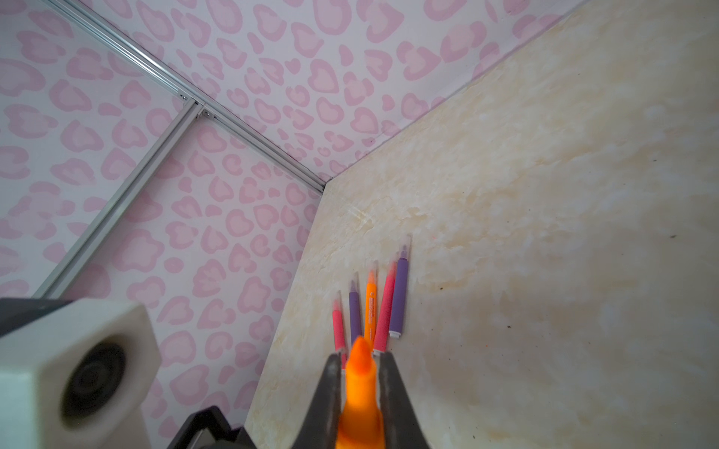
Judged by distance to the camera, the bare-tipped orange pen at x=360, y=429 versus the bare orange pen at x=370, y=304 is closer.
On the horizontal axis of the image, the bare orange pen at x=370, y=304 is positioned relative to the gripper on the right.
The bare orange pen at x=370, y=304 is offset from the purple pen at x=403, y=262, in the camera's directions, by 4.5 cm to the left, 5.9 cm down and 1.1 cm forward.
